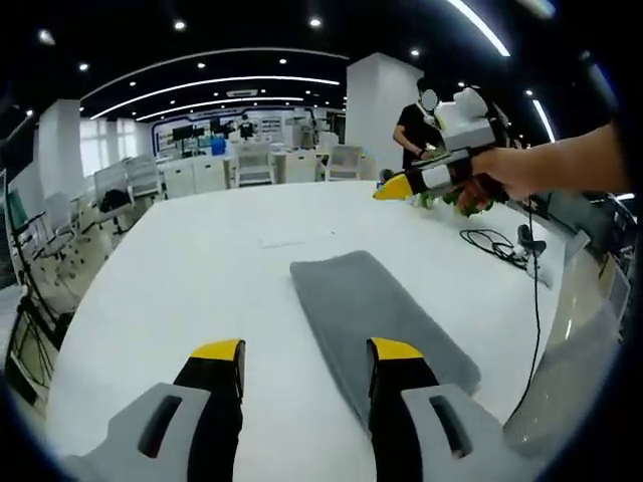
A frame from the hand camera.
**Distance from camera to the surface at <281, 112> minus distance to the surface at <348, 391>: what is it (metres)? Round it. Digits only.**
5.1

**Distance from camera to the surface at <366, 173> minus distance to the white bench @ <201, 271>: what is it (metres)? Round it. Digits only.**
2.4

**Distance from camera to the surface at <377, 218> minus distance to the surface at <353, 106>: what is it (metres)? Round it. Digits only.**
-2.6

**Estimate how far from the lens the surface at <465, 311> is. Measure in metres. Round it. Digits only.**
0.3

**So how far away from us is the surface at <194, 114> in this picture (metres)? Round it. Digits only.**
4.8

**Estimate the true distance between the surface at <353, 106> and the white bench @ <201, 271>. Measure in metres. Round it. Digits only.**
4.0

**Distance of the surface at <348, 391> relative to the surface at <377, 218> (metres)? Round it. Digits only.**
0.6

